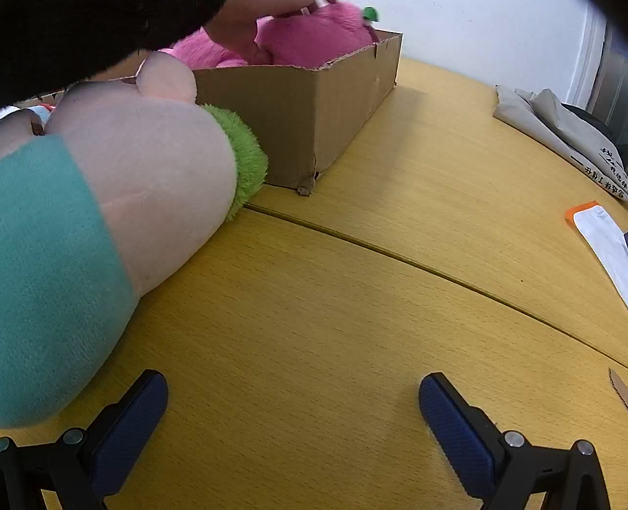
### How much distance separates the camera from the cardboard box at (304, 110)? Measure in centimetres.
roughly 14.7 centimetres

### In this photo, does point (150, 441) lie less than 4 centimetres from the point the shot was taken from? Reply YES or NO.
NO

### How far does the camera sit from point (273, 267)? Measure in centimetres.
roughly 15.1 centimetres

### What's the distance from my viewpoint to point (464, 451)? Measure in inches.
roughly 2.6 inches

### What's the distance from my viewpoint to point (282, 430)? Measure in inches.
roughly 3.8 inches

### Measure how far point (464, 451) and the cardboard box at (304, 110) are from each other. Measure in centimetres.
roughly 16.4 centimetres

